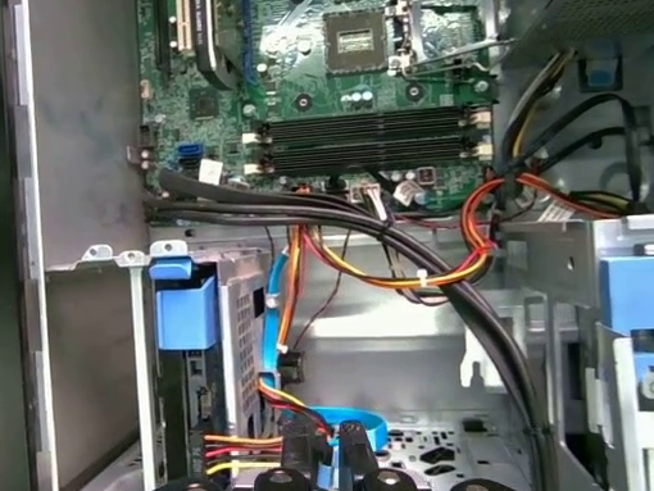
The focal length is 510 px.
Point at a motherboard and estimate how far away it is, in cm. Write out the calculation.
Location: (307, 59)
Edge pixels: (140, 69), (486, 69)
Apparent size = 486 - 140 = 346 px
Real size ≈ 24.1 cm
Depth = focal length · real size / apparent size = 510 · 24.1 / 346 = 35.5 cm
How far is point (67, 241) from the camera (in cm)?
28.2
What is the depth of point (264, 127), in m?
0.34
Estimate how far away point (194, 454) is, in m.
0.21
